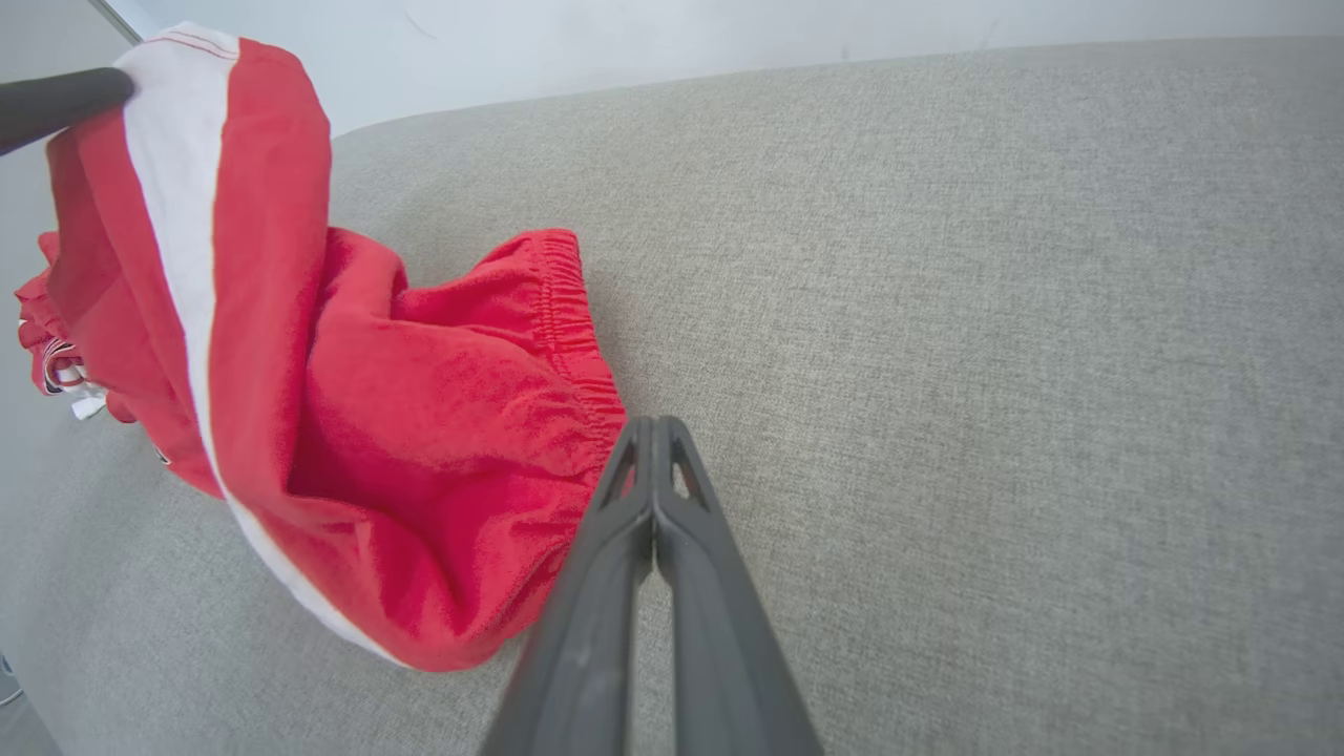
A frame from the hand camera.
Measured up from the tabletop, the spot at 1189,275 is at 0 mm.
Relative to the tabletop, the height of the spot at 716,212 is 0 mm.
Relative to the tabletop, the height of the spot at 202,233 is 82 mm.
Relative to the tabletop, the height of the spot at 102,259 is 82 mm.
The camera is 138 mm above the tabletop.
